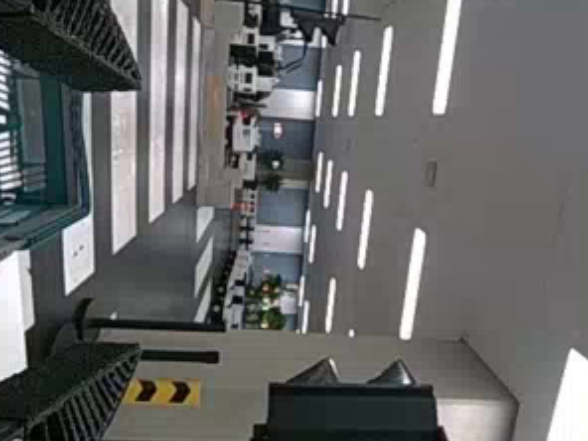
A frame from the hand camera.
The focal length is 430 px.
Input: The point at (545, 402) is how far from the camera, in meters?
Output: Roughly 2.340 m from the viewpoint.
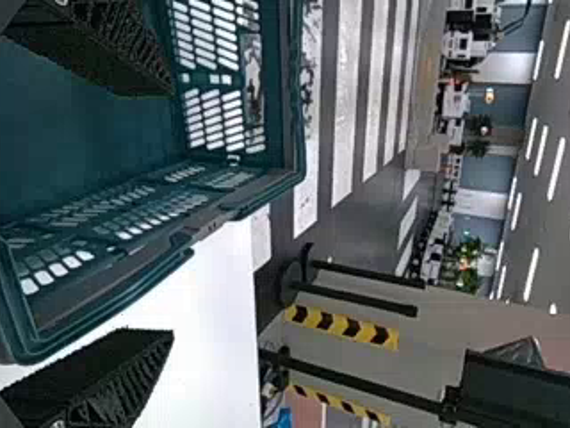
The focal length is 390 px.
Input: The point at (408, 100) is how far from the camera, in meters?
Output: Roughly 5.709 m from the viewpoint.
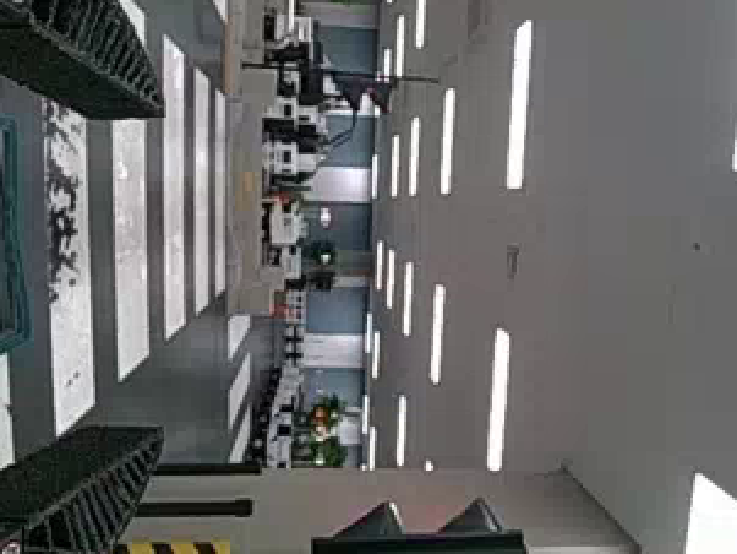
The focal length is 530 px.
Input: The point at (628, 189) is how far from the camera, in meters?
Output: Roughly 2.699 m from the viewpoint.
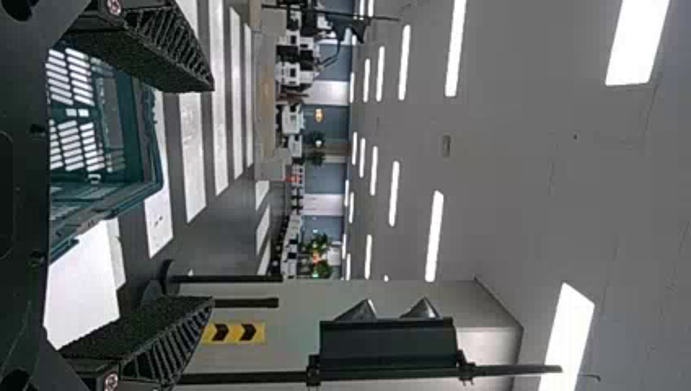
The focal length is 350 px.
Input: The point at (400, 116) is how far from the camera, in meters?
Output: Roughly 6.646 m from the viewpoint.
